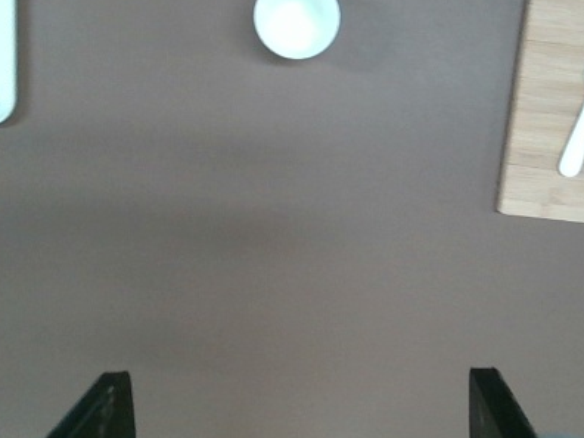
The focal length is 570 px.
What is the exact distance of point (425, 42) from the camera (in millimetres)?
586

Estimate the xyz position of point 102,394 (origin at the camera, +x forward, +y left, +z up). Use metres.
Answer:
(0.142, 0.044, -0.041)

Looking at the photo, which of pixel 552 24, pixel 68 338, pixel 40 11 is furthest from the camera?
pixel 68 338

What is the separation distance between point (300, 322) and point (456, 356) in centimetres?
18.6

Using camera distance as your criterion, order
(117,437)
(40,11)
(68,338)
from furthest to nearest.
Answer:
(68,338) > (40,11) > (117,437)

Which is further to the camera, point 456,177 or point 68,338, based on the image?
point 68,338

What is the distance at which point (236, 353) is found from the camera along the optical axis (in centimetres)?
68.1

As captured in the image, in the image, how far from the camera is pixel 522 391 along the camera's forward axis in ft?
2.200

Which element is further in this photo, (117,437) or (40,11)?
(40,11)

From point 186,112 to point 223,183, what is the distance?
8.6cm

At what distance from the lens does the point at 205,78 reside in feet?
2.001

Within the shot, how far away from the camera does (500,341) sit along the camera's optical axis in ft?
2.158

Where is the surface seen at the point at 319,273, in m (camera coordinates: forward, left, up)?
(0.652, -0.032, -0.061)

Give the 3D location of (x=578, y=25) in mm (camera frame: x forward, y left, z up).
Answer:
(562, -301, 203)

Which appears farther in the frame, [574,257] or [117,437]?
[574,257]

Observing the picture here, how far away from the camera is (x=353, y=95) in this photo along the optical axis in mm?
604

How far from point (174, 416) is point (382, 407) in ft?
0.805

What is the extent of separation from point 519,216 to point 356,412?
0.980 ft

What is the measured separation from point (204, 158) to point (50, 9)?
0.223 meters

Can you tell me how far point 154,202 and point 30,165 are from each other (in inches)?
5.52

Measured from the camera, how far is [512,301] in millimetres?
646

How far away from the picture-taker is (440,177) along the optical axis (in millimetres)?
618

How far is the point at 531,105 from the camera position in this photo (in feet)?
1.917
